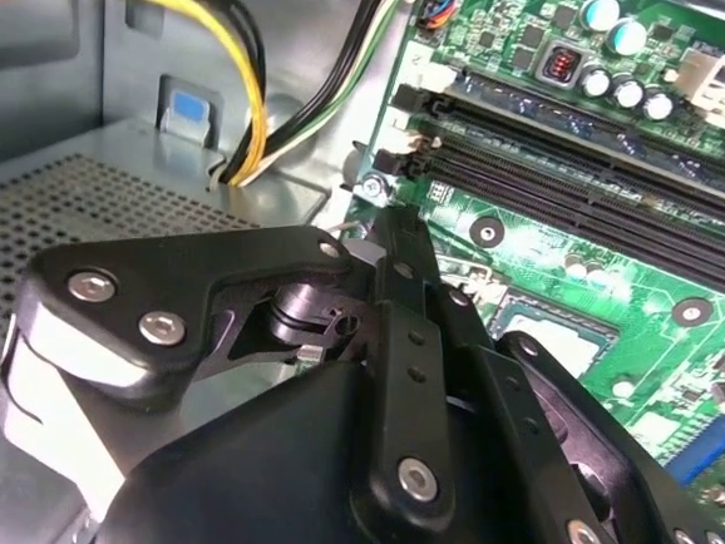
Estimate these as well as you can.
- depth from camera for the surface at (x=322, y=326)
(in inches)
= 4.6
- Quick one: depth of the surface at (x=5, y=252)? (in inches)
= 4.5
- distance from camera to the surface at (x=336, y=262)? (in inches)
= 4.4
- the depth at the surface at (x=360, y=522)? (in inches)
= 2.4
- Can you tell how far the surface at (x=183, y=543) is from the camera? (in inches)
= 2.0
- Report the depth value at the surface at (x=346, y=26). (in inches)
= 6.4
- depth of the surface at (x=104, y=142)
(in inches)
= 6.8
